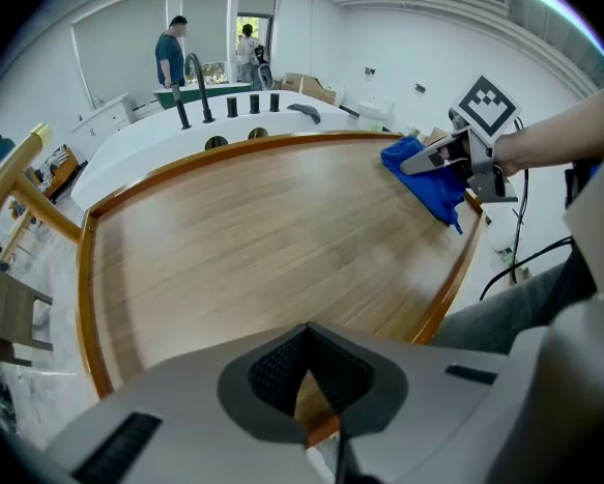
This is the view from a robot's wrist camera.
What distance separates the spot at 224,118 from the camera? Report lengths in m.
0.539m.
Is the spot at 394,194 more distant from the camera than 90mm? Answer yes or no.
Yes.
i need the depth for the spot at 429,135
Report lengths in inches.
61.9in.
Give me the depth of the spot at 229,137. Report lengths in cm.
59.8cm.
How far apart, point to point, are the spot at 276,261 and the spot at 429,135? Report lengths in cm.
274.4cm.
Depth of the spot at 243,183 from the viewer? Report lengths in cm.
16.9cm.
